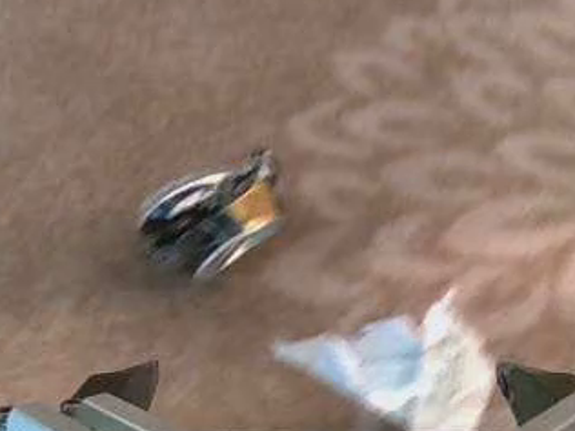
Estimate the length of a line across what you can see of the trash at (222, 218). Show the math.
Real span ~ 6.5 cm
Endpoints: (147, 246), (277, 198)
Span in the image = sqrt((277 - 147)**2 + (246 - 198)**2) = 139 px
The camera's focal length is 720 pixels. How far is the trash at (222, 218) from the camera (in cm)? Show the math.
Distance = focal length * real span / span in the image = 720 * 6.5 / 139 = 33.7 cm
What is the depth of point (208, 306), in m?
0.348
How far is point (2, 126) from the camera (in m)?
0.446
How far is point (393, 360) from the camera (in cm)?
31.7
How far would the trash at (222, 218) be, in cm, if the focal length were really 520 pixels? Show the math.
Distance = focal length * real span / span in the image = 520 * 6.5 / 139 = 24.3 cm
